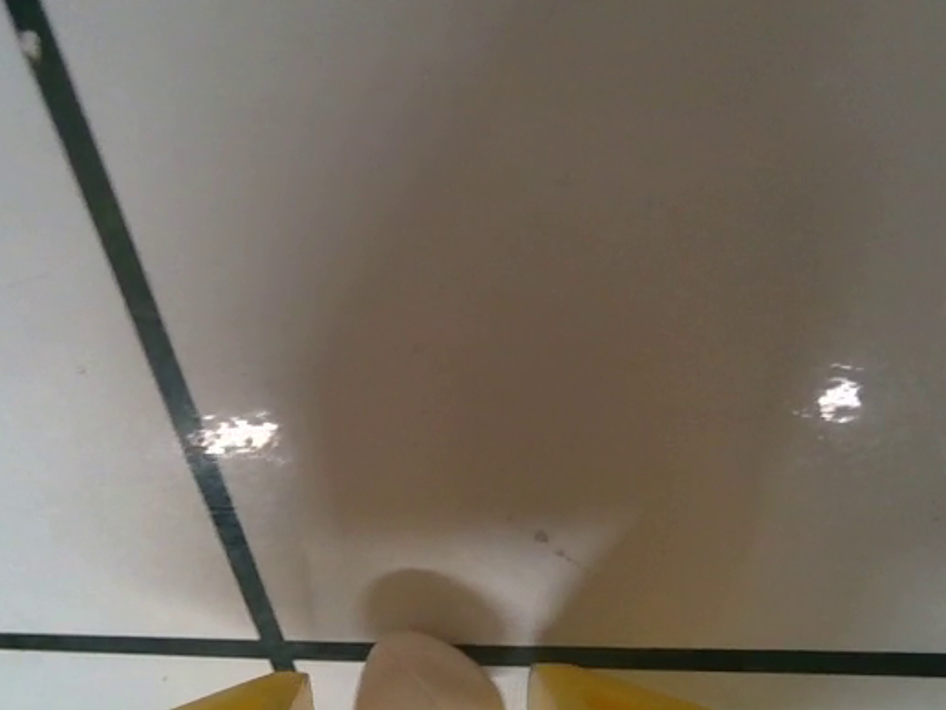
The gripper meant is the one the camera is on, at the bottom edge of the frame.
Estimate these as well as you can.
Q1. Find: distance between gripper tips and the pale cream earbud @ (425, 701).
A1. 0.4 centimeters, roughly.

